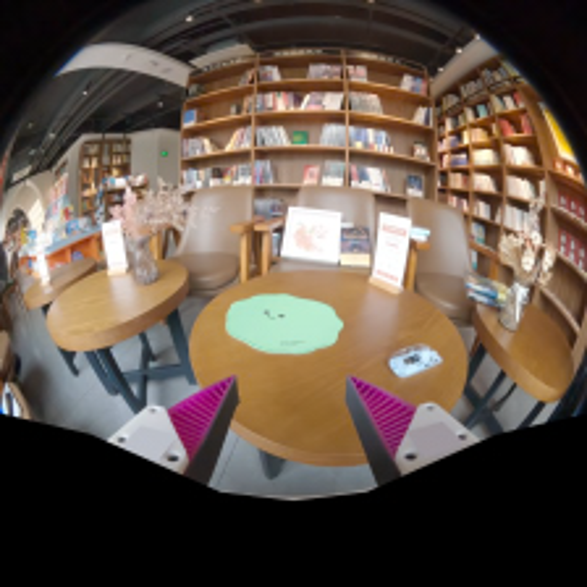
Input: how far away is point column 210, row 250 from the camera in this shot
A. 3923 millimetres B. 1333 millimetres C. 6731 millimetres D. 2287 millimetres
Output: B
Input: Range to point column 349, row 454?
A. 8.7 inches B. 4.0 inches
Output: A
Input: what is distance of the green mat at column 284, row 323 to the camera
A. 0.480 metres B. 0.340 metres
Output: A
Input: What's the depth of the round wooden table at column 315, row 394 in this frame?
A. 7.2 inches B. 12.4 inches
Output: B
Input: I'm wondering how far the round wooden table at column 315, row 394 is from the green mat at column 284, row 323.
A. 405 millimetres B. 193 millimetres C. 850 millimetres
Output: B
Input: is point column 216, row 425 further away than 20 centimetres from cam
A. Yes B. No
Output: B
